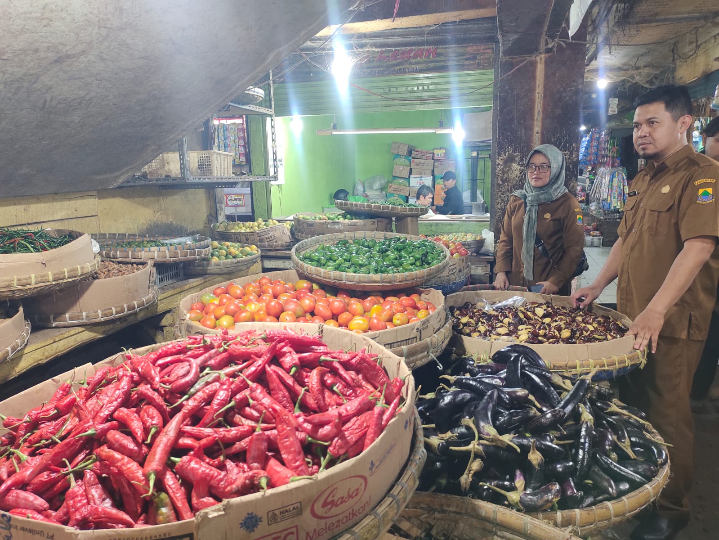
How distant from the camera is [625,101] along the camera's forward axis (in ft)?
34.7

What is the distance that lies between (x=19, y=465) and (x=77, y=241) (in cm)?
182

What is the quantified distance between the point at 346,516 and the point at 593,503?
1166 mm

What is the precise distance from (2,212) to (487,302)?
3985mm

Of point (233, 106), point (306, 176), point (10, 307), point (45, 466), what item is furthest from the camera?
point (306, 176)

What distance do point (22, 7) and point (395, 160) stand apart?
1342 cm

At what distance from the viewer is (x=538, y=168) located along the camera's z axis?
4102mm

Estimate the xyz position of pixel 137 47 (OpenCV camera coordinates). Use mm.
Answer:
(-1355, -1359, 2783)

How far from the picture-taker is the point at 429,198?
13.0 meters

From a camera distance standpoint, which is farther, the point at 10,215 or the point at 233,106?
the point at 233,106

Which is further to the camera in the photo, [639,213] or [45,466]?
[639,213]

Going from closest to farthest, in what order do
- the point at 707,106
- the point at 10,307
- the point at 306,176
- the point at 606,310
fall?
the point at 10,307, the point at 606,310, the point at 707,106, the point at 306,176

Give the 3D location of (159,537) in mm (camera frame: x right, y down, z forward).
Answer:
(-471, 631, 1077)

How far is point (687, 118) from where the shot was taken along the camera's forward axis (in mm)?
2762

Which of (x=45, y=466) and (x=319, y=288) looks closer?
(x=45, y=466)

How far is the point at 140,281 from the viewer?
356 cm

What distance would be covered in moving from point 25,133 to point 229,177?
9.14 ft

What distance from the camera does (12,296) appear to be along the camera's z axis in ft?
8.54

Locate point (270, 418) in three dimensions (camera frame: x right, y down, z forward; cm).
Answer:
(-30, 51, 155)

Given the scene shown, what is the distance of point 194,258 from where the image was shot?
14.9 feet

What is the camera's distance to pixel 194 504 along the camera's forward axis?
1.30 meters

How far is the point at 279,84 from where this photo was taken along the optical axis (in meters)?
9.27

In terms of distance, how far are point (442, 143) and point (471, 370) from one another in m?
13.3
